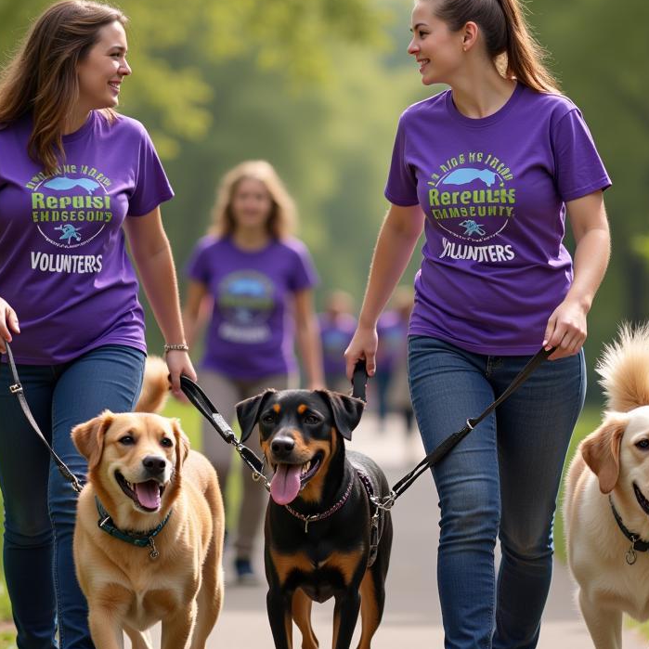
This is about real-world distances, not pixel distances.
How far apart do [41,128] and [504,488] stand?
2154 mm

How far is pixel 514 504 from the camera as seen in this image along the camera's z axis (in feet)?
38.5

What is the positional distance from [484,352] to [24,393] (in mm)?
1765

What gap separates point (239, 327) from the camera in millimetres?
19827

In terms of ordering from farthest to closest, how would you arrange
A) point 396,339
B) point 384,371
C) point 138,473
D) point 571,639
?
1. point 384,371
2. point 396,339
3. point 571,639
4. point 138,473

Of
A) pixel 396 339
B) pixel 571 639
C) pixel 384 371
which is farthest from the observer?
pixel 384 371

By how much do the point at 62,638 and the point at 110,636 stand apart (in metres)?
0.61

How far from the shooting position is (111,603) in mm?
11029

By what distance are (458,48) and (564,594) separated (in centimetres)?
848

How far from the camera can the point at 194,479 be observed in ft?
40.0

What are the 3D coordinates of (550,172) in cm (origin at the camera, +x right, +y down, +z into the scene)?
(80, -54, 1131)

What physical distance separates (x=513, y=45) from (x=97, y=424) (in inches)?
81.3

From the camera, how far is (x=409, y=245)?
40.3 ft

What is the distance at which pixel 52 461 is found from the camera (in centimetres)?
1181

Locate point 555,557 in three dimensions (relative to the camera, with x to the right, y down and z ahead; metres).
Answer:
(1.69, 1.70, 23.33)

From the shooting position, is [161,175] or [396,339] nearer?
[161,175]

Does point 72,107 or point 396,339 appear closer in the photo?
point 72,107

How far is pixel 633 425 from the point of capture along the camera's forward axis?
11.0 m

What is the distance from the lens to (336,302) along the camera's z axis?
58814 mm

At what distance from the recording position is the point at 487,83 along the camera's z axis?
11.5 meters

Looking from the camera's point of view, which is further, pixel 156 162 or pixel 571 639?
pixel 571 639

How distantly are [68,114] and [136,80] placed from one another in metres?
57.9

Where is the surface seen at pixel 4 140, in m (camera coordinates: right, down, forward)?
(-1.18, -0.68, 11.76)
